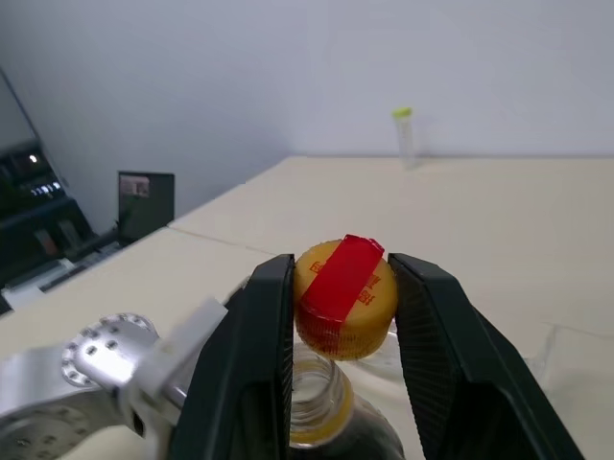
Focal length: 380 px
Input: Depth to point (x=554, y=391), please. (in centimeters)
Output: 26.8cm.
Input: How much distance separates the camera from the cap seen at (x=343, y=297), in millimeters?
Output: 85mm.
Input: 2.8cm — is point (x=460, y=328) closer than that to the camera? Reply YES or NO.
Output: NO.
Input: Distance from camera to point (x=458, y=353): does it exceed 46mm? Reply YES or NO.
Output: YES.
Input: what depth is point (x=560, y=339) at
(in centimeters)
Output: 30.5cm.
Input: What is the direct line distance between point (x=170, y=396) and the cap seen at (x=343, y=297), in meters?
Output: 0.125m.
